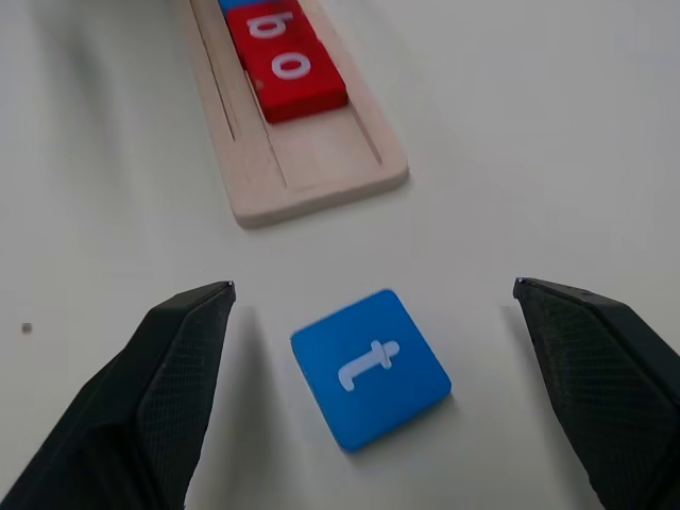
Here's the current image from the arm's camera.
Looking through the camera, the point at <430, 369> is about eleven centimetres away.
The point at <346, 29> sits nineteen centimetres from the camera.
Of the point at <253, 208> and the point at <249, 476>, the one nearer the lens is the point at <249, 476>.
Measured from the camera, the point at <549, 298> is nine centimetres away.
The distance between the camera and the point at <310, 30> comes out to seventeen centimetres.
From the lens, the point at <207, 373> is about eight centimetres away.
